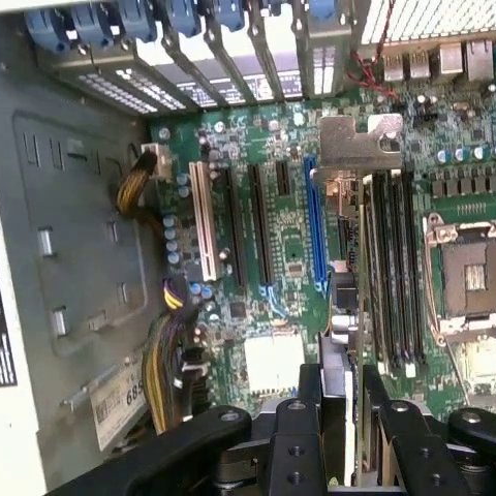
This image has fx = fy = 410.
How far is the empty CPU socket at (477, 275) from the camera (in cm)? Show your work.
Real size ≈ 8.1 cm
Edge pixels: (474, 223), (482, 331)
Size in pixels = sqrt((482 - 474)^2 + (331 - 223)^2) = 108 px
Distance = focal length * real size / size in pixels = 410 * 8.1 / 108 = 30.8 cm
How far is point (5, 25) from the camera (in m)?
0.17
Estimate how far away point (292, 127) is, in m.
0.30
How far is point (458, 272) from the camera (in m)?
0.30
